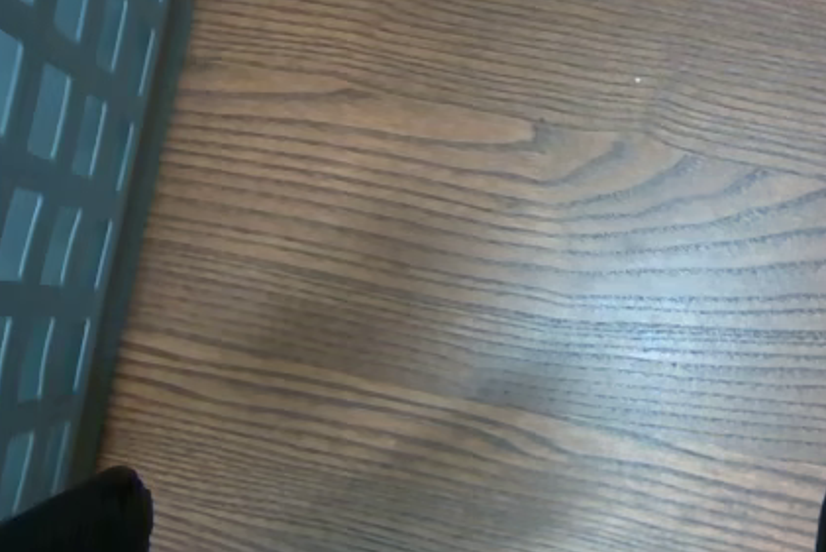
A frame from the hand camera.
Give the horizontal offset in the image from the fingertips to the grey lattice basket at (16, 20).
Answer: left 118 millimeters
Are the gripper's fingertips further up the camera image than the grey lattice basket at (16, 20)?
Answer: no
